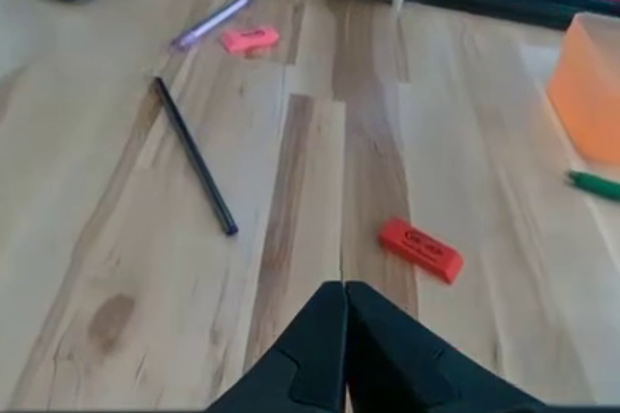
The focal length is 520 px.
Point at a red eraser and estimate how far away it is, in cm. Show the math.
Location: (422, 250)
Endpoints: (380, 227), (461, 271)
Apparent size = sqrt((461 - 380)^2 + (271 - 227)^2) = 92 px
Physical size ≈ 5.2 cm
Distance from the camera = focal length * physical size / apparent size = 520 * 5.2 / 92 = 29.4 cm
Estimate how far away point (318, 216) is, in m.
0.314
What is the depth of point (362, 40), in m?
0.478
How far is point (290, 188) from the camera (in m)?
0.327
